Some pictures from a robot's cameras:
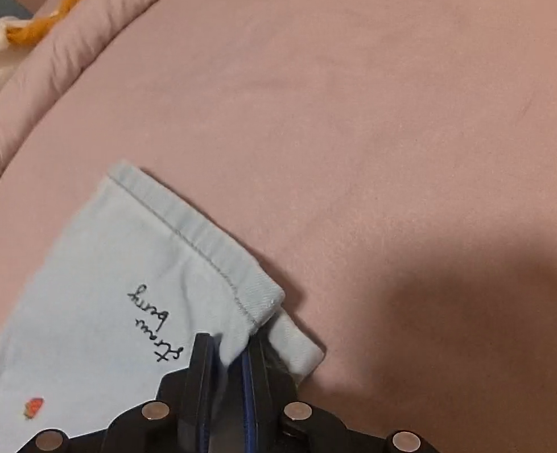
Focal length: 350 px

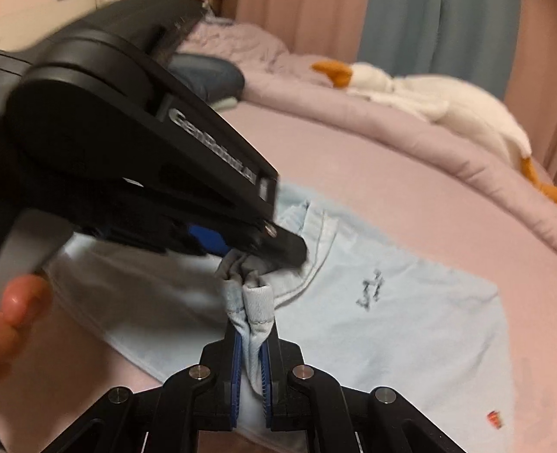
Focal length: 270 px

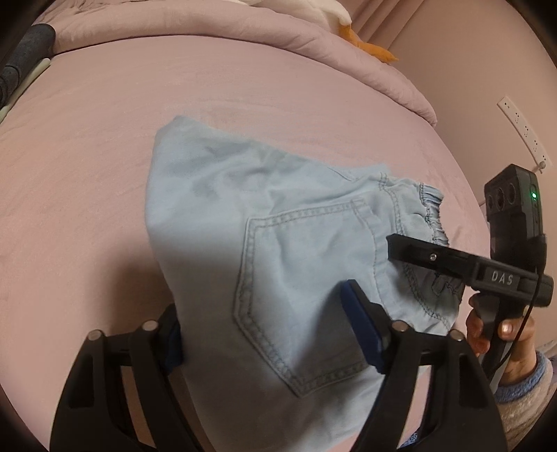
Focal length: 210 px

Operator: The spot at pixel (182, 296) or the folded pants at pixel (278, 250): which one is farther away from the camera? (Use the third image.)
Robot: the folded pants at pixel (278, 250)
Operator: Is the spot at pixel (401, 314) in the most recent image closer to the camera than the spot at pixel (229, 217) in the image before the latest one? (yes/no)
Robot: no
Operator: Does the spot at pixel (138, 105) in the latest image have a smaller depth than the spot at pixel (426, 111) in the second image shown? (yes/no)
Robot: yes
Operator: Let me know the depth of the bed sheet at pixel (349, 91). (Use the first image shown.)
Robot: about 0.145 m
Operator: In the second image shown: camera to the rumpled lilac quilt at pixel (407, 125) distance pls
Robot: about 0.473 m
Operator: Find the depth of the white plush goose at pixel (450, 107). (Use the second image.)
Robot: about 0.530 m
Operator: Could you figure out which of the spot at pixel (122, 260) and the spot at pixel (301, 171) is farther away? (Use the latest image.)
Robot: the spot at pixel (301, 171)
